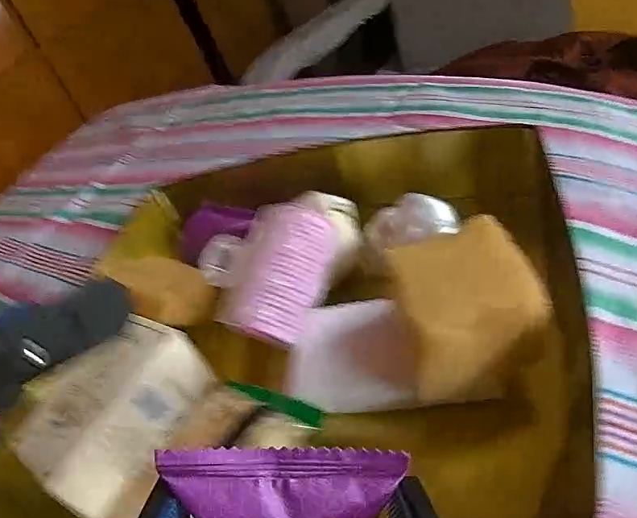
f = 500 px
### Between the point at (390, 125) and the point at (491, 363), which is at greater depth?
The point at (390, 125).

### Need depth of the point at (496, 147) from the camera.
10.8 in.

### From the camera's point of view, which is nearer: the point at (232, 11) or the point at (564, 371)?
The point at (564, 371).

